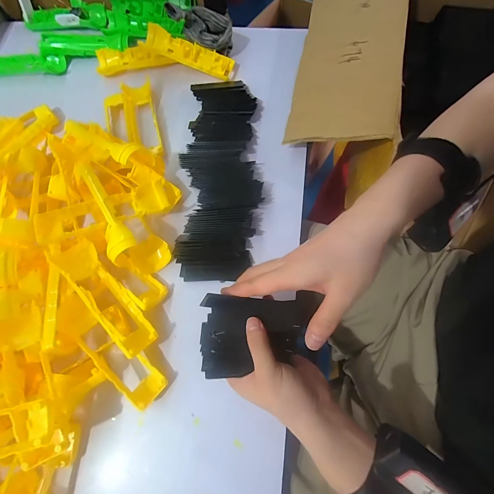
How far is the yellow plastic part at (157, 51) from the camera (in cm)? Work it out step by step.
Endpoints: (96, 56), (233, 60)
Physical span ≈ 24.2 cm
Span in pixels = √((233 - 96)² + (60 - 56)²) = 137 px
Focal length ≈ 270 px
Distance from the camera = focal length × physical span / span in pixels = 270 × 24.2 / 137 = 47.7 cm
